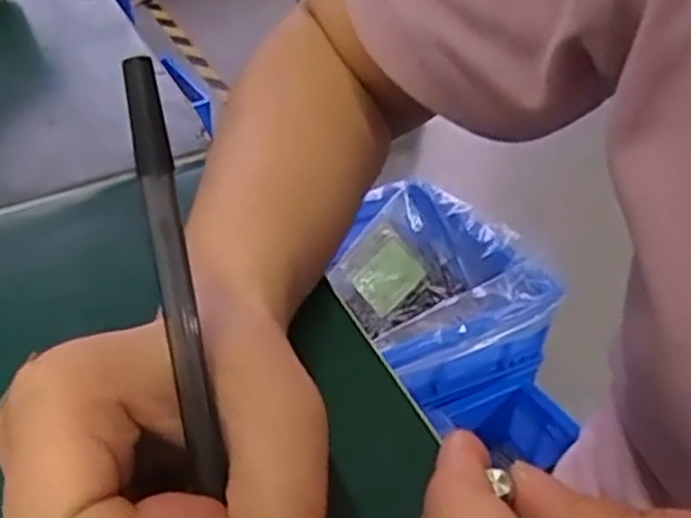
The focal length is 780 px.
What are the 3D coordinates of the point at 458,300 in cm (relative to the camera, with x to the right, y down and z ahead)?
(11.8, 5.1, 91.8)

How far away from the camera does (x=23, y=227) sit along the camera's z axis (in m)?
0.338

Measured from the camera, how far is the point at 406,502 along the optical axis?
0.772 ft

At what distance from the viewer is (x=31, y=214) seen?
0.344 meters

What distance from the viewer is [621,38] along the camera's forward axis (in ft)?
0.776

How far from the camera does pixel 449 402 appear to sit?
946mm

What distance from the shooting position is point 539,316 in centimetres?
92.4

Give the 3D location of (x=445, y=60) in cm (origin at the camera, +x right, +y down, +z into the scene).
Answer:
(2.9, -6.3, 27.5)

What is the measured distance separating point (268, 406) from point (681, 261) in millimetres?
121

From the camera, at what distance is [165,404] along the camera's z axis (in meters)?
0.172

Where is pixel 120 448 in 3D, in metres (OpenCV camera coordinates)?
(-0.049, 0.041, 0.159)

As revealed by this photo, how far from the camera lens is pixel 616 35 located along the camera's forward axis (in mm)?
234

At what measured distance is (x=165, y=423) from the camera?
0.172 meters

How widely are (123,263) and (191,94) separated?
151.7cm

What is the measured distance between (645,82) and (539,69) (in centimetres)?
3.7
